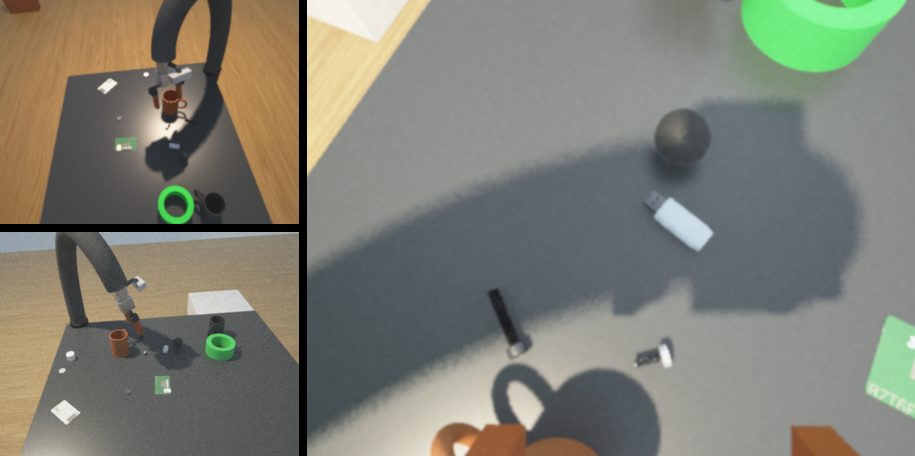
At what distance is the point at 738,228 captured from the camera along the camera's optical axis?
28.9cm

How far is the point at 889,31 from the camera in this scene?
331 mm

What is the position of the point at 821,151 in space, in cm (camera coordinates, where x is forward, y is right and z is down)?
(30.3, 16.0, -5.7)

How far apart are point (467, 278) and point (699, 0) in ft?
0.950

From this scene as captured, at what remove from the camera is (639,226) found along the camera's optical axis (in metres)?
0.289

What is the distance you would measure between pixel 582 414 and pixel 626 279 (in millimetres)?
87

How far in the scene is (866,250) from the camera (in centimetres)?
28.4

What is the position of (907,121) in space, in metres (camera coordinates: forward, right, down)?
(0.310, 0.232, -0.083)

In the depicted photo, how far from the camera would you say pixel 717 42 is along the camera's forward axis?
328 millimetres

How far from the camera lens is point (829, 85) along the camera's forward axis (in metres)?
0.318

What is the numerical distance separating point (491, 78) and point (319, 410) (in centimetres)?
24.7

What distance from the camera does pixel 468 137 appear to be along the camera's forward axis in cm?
30.7

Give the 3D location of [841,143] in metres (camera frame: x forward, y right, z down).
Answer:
(0.305, 0.176, -0.064)

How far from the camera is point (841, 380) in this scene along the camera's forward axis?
26.3cm

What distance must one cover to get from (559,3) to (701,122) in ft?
0.560

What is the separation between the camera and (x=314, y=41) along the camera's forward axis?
130.2 centimetres

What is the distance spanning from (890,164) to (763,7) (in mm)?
153
